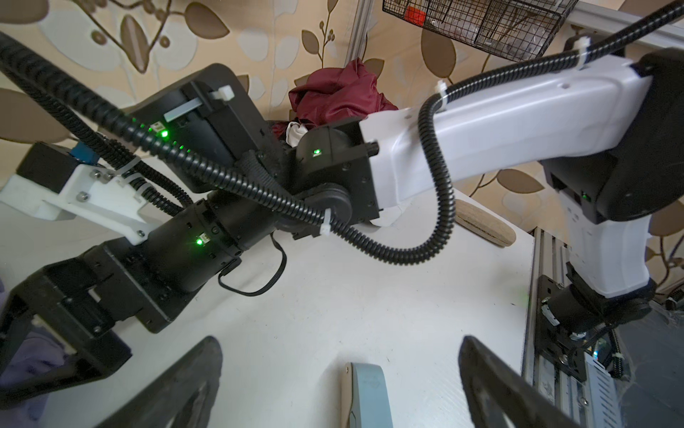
How far from the camera would you say the surface at x=534, y=412 is (centimetres)? Spell it out.
=> six centimetres
I wonder if the surface at x=541, y=28 is further away from the camera than the surface at x=156, y=121. Yes or no?
=> yes
need distance the surface at x=67, y=78 to the surface at x=535, y=66
In centimetres, please. Spell it out.
=> twenty-five centimetres
the surface at x=581, y=250 vs the surface at x=568, y=121, which is further away
=> the surface at x=581, y=250
